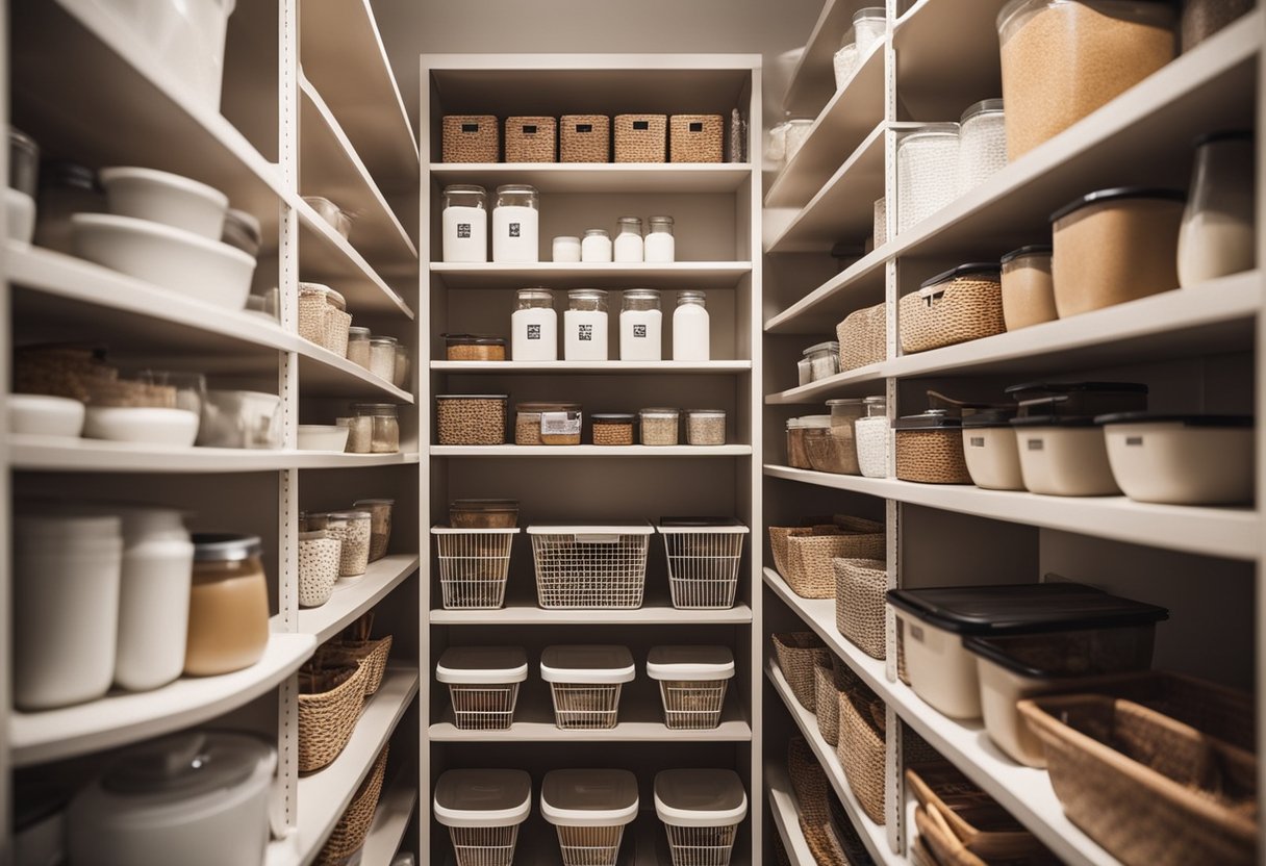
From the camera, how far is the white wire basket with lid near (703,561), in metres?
2.270 m, roughly.

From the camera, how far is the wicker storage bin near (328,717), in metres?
1.627 m, roughly.

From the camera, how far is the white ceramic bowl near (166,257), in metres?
1.071 m, roughly.

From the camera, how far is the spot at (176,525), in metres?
1.092 m, roughly.

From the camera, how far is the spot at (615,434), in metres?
2.270 m, roughly.

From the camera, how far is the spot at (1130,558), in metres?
1.391 m, roughly.

